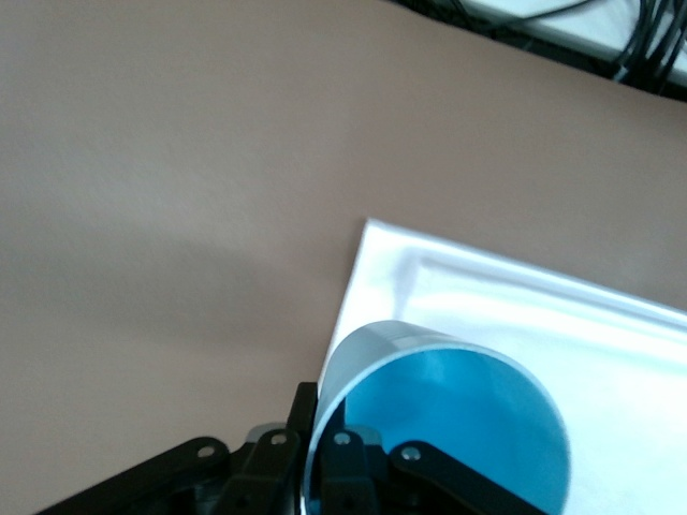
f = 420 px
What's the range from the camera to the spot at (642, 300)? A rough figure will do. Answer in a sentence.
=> Judging by eye, the spot at (642, 300) is 32 centimetres from the camera.
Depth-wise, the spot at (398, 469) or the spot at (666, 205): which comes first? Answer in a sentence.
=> Comparing the spot at (398, 469) and the spot at (666, 205), the smaller distance from the camera belongs to the spot at (398, 469).
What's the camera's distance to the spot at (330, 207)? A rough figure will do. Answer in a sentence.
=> Along the camera's viewing axis, the spot at (330, 207) is 30 centimetres out.
